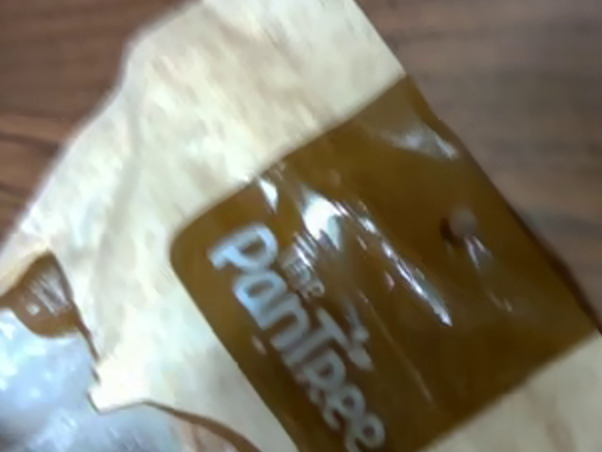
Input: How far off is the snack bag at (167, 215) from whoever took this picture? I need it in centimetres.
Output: 16.0 centimetres.
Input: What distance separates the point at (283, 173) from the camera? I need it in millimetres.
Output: 152 millimetres.
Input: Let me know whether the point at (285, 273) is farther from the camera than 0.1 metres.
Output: Yes.
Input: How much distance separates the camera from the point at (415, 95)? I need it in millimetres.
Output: 141 millimetres.
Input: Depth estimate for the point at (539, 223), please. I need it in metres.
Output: 0.134 metres.
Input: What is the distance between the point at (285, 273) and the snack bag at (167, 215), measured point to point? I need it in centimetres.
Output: 3.3 centimetres.
